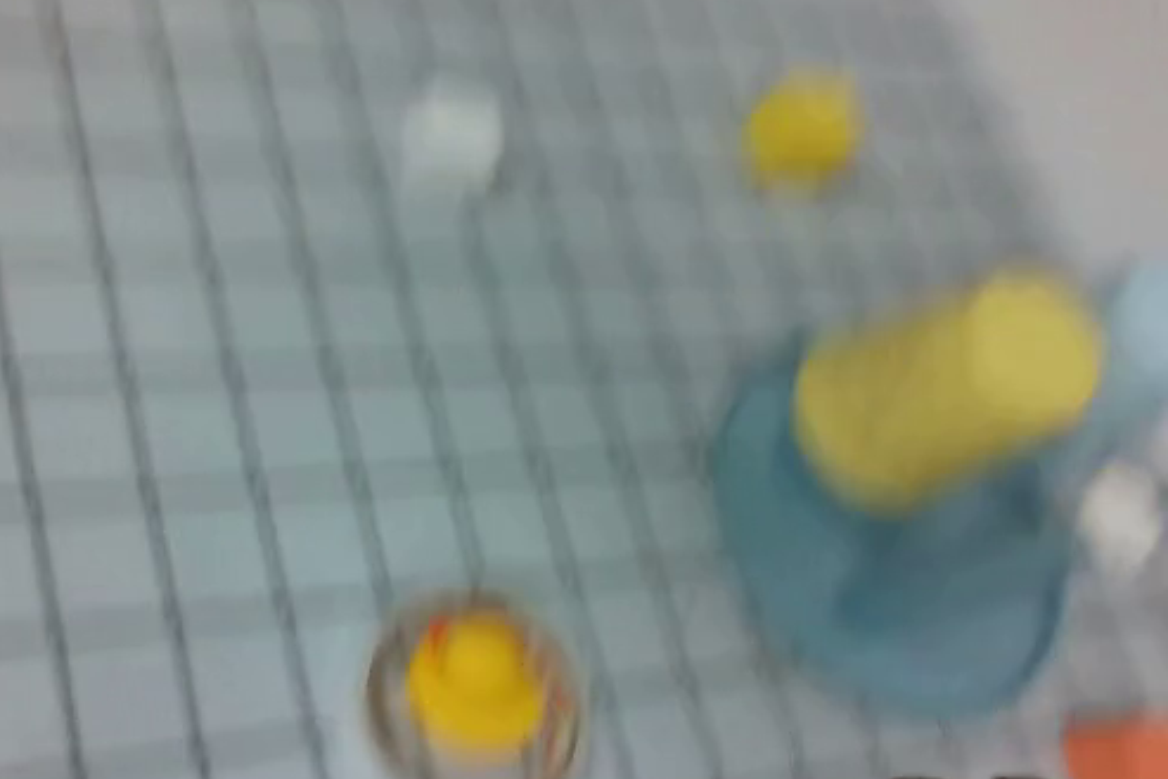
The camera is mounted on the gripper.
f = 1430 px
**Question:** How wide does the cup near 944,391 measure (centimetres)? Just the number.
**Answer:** 6.0

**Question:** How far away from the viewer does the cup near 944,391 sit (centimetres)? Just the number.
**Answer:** 48.3

